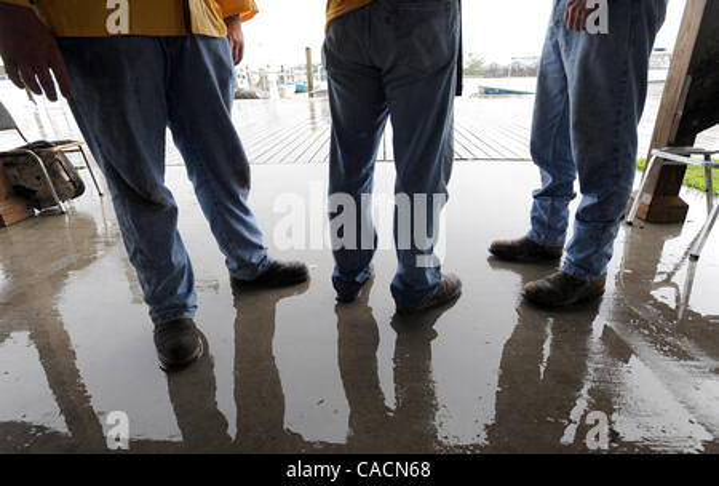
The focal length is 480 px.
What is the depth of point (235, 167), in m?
1.570
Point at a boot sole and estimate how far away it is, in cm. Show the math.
Location: (563, 304)
Opposite edges: (524, 298), (603, 294)
Size in the image = √((603 − 524)² + (298 − 294)²) = 79 px
True size ≈ 26.3 cm
Depth = focal length × true size / size in the image = 480 × 26.3 / 79 = 159.8 cm
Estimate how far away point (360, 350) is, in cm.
142.0
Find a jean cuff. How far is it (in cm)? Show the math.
Location: (580, 272)
Opposite edges: (563, 266), (606, 275)
Size in the image = √((606 − 563)² + (275 − 266)²) = 44 px
True size ≈ 14.8 cm
Depth = focal length × true size / size in the image = 480 × 14.8 / 44 = 161.5 cm
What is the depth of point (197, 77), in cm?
138.1
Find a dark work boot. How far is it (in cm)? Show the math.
Location: (563, 290)
Opposite edges: (524, 293), (603, 286)
Size in the image = √((603 − 524)² + (293 − 286)²) = 79 px
True size ≈ 25.8 cm
Depth = focal length × true size / size in the image = 480 × 25.8 / 79 = 156.8 cm
